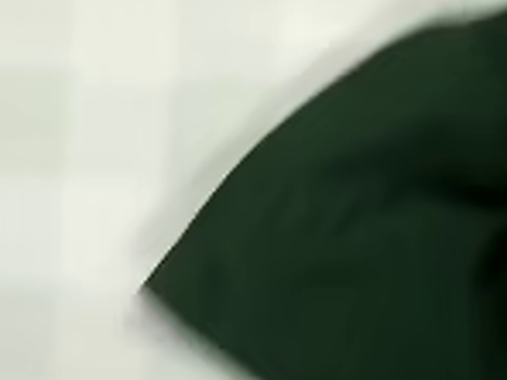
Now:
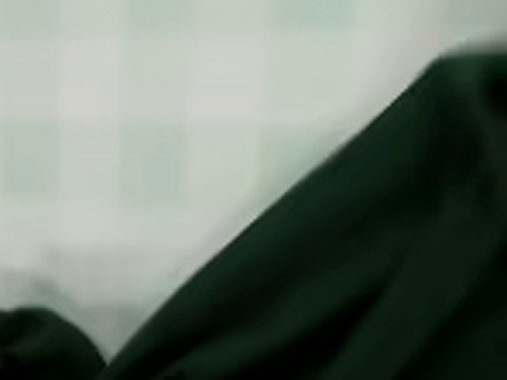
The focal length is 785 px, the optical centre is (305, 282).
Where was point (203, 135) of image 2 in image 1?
out of view
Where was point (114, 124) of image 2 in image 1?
out of view
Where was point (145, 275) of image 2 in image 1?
out of view
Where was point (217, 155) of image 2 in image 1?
out of view
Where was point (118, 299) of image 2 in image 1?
out of view
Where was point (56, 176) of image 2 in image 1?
out of view
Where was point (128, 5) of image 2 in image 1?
out of view
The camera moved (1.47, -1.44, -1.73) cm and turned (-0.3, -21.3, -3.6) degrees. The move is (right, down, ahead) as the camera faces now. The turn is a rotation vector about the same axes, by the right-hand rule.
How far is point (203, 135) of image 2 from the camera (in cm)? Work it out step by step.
In image 1: out of view, so can't triangulate
Depth ≈ 37.7 cm
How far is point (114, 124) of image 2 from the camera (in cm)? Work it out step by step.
In image 1: out of view, so can't triangulate
Depth ≈ 39.9 cm
